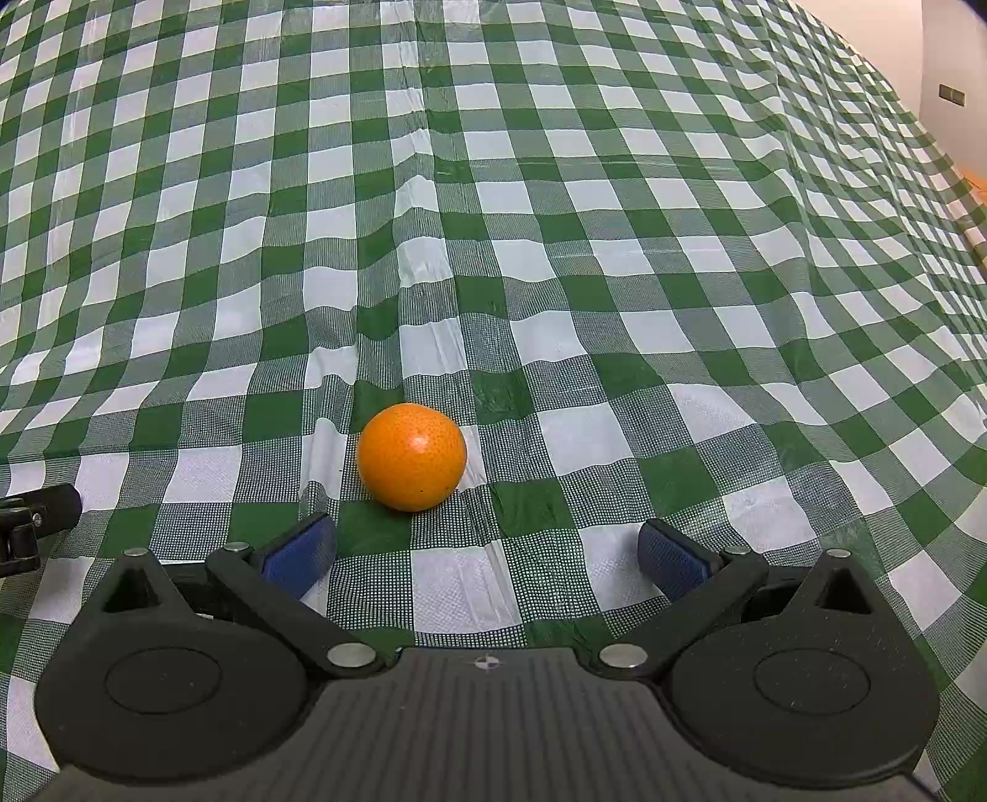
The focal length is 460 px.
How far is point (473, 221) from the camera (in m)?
0.270
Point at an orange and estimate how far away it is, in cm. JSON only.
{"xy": [409, 449], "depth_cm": 15.0}
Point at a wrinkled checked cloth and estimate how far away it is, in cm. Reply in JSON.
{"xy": [666, 246], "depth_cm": 26.5}
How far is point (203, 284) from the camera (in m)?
0.243
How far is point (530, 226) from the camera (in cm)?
27.1
